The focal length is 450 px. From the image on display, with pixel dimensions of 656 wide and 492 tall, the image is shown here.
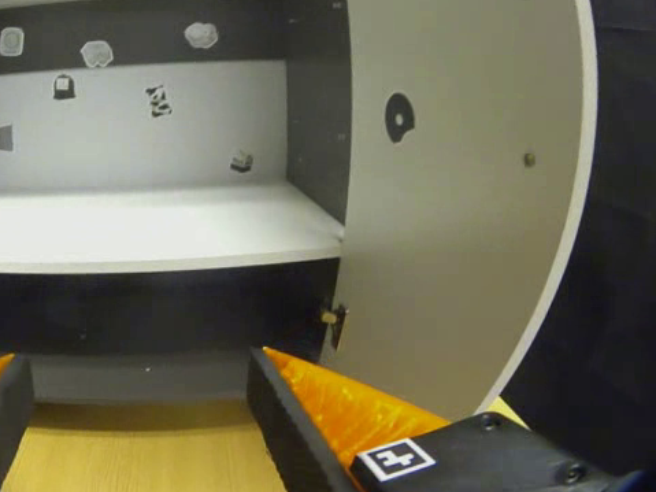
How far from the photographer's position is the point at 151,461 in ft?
1.58

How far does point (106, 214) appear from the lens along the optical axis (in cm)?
49.1

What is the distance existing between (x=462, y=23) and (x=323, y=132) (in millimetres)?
294

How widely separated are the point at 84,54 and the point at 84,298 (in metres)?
0.43

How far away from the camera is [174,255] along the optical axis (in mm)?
412

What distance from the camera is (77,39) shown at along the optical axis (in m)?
0.47

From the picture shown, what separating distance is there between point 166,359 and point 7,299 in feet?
0.96

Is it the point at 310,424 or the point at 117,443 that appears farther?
the point at 117,443

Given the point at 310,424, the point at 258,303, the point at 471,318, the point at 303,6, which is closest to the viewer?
the point at 310,424

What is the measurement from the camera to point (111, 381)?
48.1 cm

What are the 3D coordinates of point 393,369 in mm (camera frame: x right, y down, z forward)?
(68, 123, 379)

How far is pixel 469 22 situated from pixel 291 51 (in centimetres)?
40.4

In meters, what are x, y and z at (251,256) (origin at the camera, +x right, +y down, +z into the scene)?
(-0.077, 0.012, 0.438)

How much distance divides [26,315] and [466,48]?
65.8 centimetres

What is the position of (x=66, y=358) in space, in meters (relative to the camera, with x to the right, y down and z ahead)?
(-0.322, 0.185, 0.490)

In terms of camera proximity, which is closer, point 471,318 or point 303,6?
point 471,318

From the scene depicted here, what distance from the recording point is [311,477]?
10.1 centimetres

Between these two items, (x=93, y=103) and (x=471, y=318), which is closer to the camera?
(x=471, y=318)

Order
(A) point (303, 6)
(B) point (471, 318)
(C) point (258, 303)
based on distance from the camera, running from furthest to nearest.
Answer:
(C) point (258, 303) → (A) point (303, 6) → (B) point (471, 318)

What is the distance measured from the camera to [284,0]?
21.74 inches

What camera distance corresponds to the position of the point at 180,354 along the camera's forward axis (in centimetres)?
55.0

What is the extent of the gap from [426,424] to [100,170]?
2.015 ft

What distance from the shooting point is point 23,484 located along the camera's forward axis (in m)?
0.38
